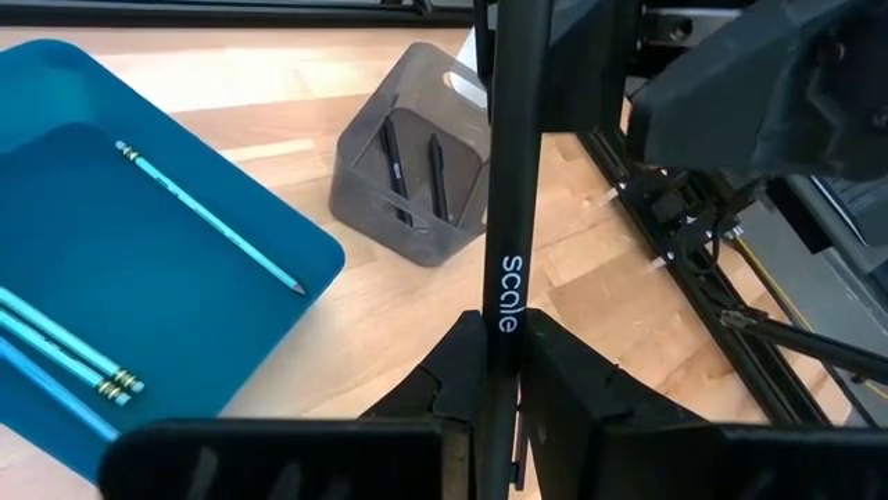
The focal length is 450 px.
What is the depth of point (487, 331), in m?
0.094
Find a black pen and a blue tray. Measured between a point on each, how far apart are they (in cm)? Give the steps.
Black pen: at (390, 143), depth ~ 46.9 cm
Blue tray: at (118, 263), depth ~ 31.8 cm
Gap across the image ~ 21.3 cm
Depth gap = 46.9 - 31.8 = 15.1 cm
Total distance = sqrt(gap across the image**2 + depth gap**2) = sqrt(21.3**2 + 15.1**2) = 26.1 cm
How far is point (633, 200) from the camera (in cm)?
59.0
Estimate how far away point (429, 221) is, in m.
0.361
